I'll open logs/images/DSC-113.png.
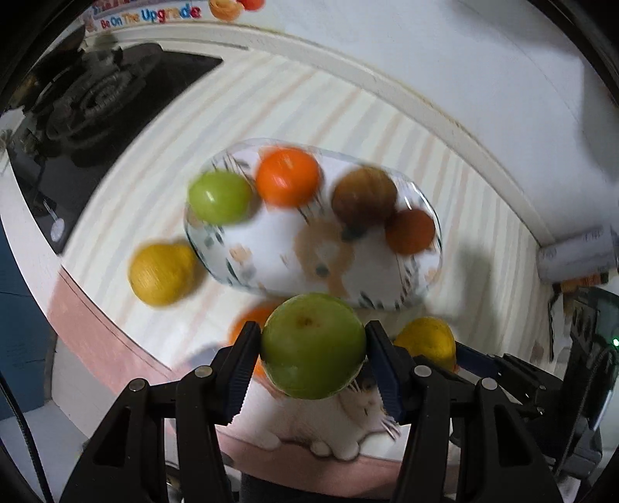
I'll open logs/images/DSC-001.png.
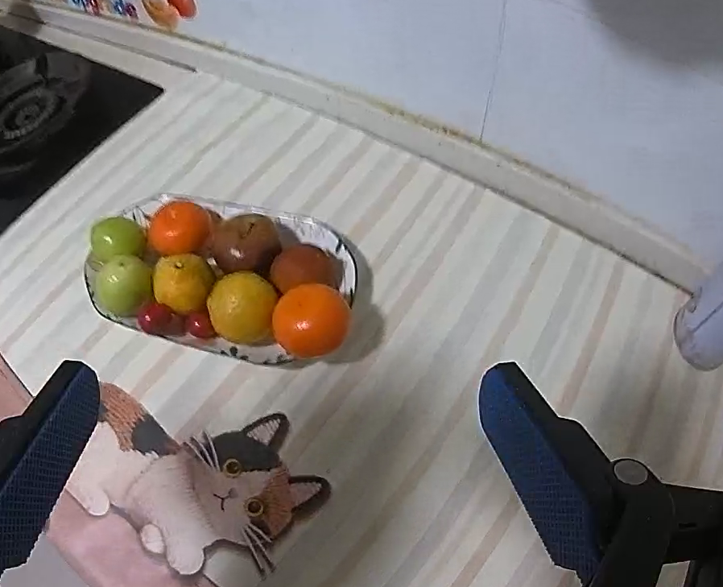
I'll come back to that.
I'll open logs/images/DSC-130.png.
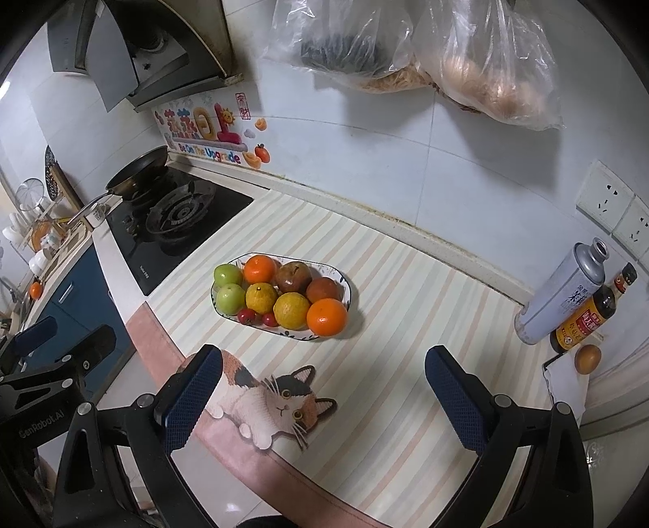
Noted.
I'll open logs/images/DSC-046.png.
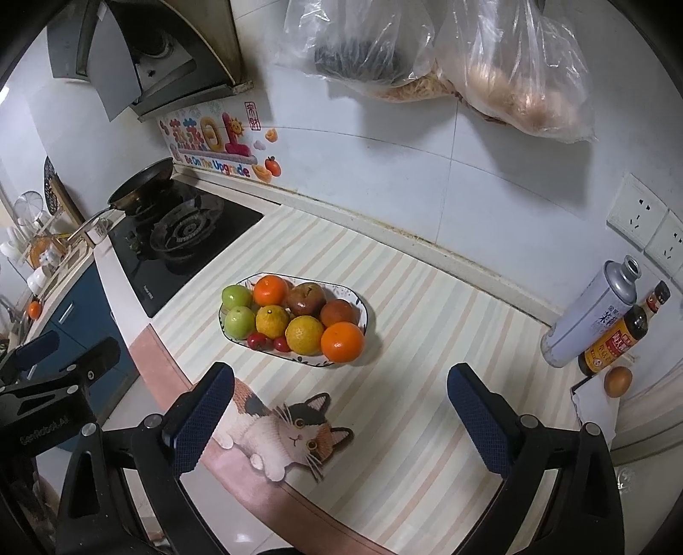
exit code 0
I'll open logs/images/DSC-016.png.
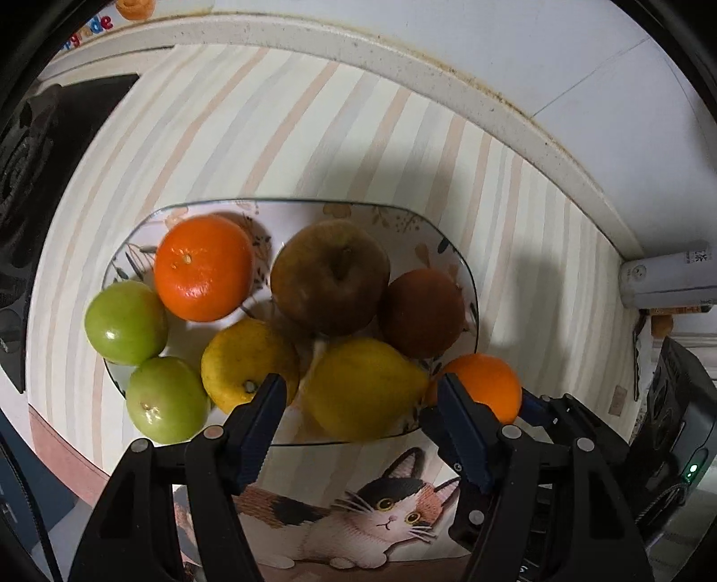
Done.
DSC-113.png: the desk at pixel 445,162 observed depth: 31.4 centimeters
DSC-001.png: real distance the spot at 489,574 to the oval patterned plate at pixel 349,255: 31.2 centimeters
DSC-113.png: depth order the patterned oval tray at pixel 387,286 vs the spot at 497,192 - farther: the spot at 497,192
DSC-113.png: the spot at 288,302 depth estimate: 10.6 centimeters
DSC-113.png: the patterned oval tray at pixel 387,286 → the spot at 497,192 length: 32.9 centimeters
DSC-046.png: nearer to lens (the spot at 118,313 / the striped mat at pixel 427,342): the striped mat at pixel 427,342
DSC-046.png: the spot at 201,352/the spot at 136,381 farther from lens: the spot at 136,381
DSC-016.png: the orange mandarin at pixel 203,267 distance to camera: 12.5 centimeters
